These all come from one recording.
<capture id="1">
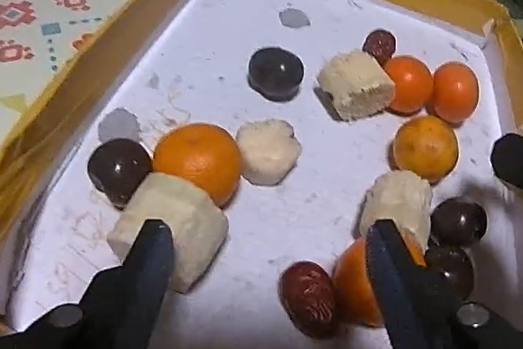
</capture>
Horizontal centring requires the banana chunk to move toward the left.
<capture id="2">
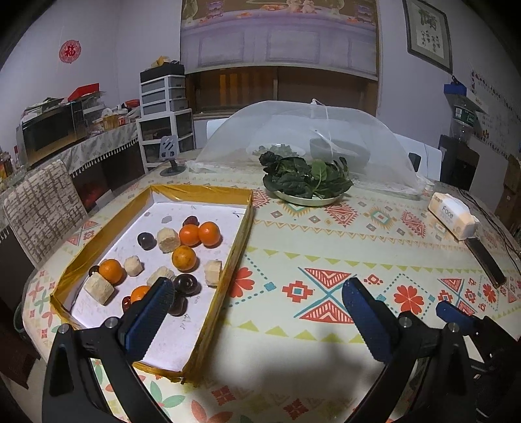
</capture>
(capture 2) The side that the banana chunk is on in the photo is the left.
